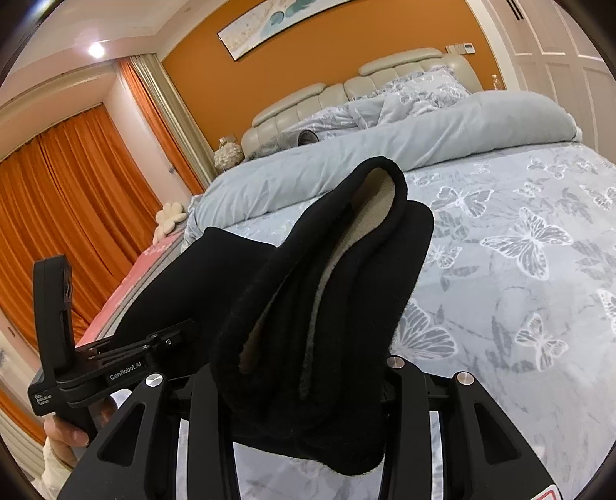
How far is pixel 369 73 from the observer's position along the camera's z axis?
1217 mm

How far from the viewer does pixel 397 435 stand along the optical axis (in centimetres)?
4.9

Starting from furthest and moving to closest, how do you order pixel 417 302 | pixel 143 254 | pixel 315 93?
pixel 143 254
pixel 315 93
pixel 417 302

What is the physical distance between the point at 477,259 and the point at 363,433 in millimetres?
325

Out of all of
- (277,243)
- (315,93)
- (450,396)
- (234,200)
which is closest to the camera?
(450,396)

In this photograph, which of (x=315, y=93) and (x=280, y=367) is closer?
(x=280, y=367)

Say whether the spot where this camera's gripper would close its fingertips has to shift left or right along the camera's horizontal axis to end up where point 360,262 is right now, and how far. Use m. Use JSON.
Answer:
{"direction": "right", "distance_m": 0.019}

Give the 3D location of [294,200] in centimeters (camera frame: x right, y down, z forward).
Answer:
(-5.7, -21.4, 85.9)

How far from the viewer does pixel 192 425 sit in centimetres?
5.0

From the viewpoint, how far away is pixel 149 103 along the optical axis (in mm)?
1429

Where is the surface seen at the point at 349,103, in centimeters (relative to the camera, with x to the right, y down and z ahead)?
(20.2, -78.8, 101.2)

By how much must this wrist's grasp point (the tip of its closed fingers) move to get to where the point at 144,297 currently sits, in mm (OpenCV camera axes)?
(-171, 3, 71)

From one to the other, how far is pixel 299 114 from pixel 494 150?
1.340 meters

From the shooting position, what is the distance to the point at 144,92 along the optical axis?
4.484 ft

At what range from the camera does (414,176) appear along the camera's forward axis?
0.599 metres

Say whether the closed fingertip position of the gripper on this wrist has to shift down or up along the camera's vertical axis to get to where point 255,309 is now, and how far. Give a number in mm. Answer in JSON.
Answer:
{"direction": "up", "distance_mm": 21}

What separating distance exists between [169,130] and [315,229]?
226.3 cm

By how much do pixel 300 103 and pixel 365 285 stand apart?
5.860ft

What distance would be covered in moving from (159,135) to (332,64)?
155.5cm

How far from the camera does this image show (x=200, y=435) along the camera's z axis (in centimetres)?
4.6

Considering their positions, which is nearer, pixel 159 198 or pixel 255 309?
pixel 255 309

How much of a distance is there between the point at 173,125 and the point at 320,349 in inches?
92.16

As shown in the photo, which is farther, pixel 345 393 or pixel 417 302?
pixel 417 302

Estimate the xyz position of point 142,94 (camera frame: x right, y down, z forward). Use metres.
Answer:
(-1.523, -1.495, 1.362)

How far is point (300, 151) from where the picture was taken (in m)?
0.938

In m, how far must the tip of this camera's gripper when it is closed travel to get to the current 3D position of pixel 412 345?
0.180

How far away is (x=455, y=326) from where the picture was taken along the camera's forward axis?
0.235m
